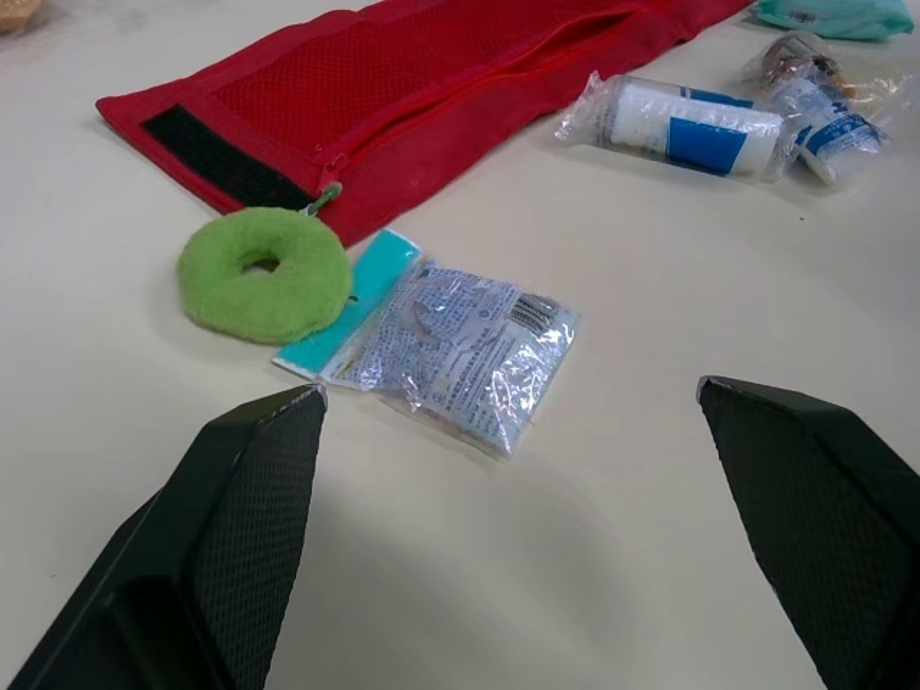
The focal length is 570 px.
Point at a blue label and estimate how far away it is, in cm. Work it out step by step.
Pixel: (710, 147)
Opposite edges: (669, 135), (737, 155)
Size in pixels = sqrt((737 - 669)**2 + (155 - 135)**2) = 71 px
True size ~ 3.3 cm
Distance from the camera = focal length * true size / size in pixels = 570 * 3.3 / 71 = 26.5 cm
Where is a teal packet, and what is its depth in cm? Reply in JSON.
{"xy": [391, 252], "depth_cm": 22.6}
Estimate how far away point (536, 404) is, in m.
0.191
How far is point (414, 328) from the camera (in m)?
0.192
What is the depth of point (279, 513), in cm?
7.9
